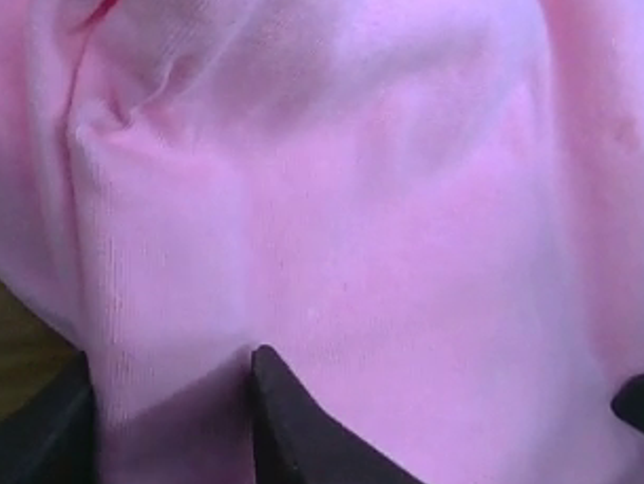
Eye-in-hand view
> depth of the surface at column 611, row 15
197 millimeters
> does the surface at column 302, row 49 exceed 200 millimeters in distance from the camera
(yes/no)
No
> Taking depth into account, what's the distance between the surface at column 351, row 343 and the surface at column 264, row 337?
21 millimeters
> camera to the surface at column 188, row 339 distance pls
131 millimeters
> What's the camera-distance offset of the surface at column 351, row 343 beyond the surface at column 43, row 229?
30 millimeters
